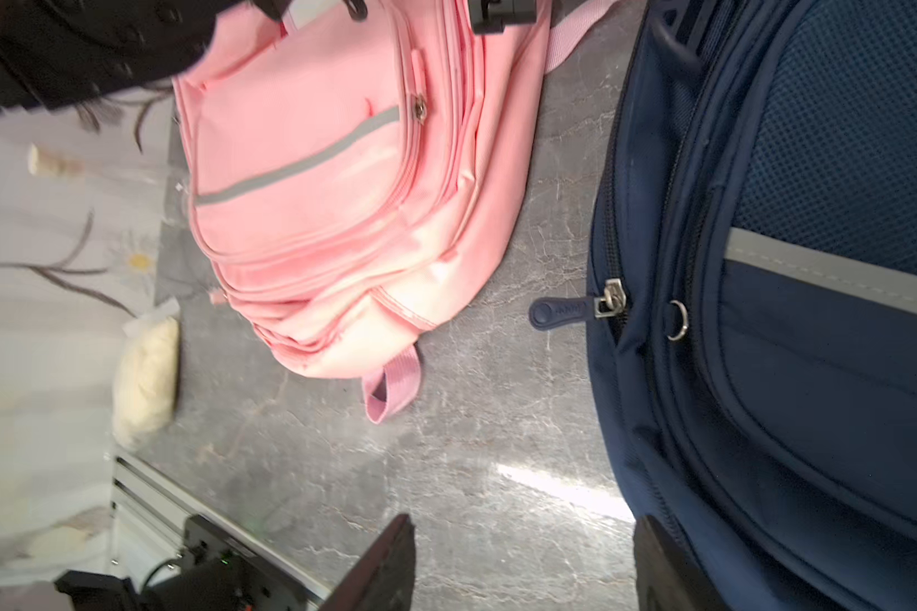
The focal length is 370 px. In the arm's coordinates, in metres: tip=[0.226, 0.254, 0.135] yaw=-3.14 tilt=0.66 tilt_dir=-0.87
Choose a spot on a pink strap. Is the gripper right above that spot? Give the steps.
Pink strap: at (391, 384)
Spot straight below the gripper: (607, 445)
Offset right in the image ~ -0.151 m
Offset up in the image ~ 0.017 m
Image right, in the arm's axes = (cos(yaw), sin(yaw)) = (cos(-3.14), sin(-3.14)) = (-1.000, -0.002)
Image up, in the arm's axes = (-sin(yaw), cos(yaw)) = (0.002, -1.000)
Move = offset right * image right + offset up * image up = -0.151 * (-1.000, -0.002) + 0.017 * (0.002, -1.000) = (0.151, -0.017) m
New position = tip + move = (0.226, 0.254) + (0.151, -0.017) = (0.377, 0.237) m
Distance to move = sqrt(0.151**2 + (-0.017)**2) = 0.152 m
Lined up (within 0.02 m)? 0.152 >= 0.02, so no
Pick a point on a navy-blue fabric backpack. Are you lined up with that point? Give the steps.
Navy-blue fabric backpack: at (813, 313)
Spot straight below the gripper: (607, 445)
Offset right in the image ~ 0.077 m
Offset up in the image ~ 0.058 m
Image right, in the arm's axes = (cos(yaw), sin(yaw)) = (cos(-3.14), sin(-3.14)) = (-1.000, -0.002)
Image up, in the arm's axes = (-sin(yaw), cos(yaw)) = (0.002, -1.000)
Move = offset right * image right + offset up * image up = 0.077 * (-1.000, -0.002) + 0.058 * (0.002, -1.000) = (-0.077, -0.058) m
New position = tip + move = (0.226, 0.254) + (-0.077, -0.058) = (0.149, 0.196) m
Distance to move = sqrt((-0.077)**2 + (-0.058)**2) = 0.096 m
Lined up (within 0.02 m)? 0.096 >= 0.02, so no
